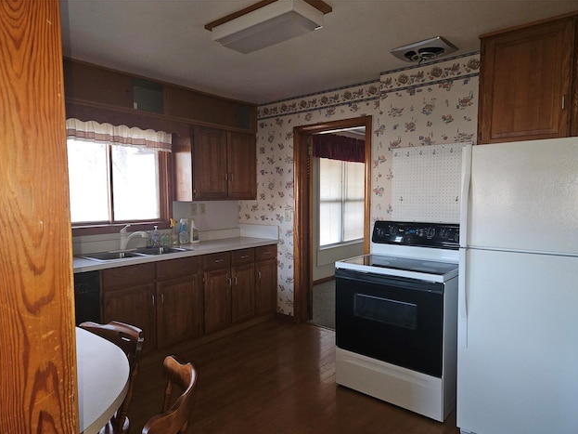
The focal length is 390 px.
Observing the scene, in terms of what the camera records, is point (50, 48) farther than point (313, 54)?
No

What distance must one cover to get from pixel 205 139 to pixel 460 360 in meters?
2.88

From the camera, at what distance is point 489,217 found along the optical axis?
2.02 m

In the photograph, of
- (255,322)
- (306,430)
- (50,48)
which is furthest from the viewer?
(255,322)

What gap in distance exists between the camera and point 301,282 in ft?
13.5

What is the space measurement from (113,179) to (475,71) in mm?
3022

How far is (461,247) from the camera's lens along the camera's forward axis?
2.10 meters

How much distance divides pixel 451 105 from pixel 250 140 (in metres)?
2.19

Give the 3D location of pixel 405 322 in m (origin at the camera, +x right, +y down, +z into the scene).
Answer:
(0.72, 0.65, 2.39)

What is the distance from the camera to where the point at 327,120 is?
3761 millimetres

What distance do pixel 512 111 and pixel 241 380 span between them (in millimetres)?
2555

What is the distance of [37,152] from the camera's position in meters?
0.50

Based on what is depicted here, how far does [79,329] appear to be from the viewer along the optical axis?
5.49ft

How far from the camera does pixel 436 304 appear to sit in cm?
226

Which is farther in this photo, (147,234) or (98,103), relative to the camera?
(147,234)

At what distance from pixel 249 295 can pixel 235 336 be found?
1.37ft

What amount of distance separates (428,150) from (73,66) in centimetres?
269

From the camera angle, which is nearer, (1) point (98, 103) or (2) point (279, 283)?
(1) point (98, 103)

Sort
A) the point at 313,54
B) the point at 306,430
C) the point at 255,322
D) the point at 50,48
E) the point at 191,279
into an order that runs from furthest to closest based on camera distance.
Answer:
the point at 255,322
the point at 191,279
the point at 313,54
the point at 306,430
the point at 50,48

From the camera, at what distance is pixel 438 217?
289 cm

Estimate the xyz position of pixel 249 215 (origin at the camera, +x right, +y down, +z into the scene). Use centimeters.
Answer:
(-46, -2, 448)

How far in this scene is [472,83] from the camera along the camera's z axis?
8.89 ft

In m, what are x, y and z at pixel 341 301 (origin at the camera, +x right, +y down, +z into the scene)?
(0.37, 0.59, 2.69)
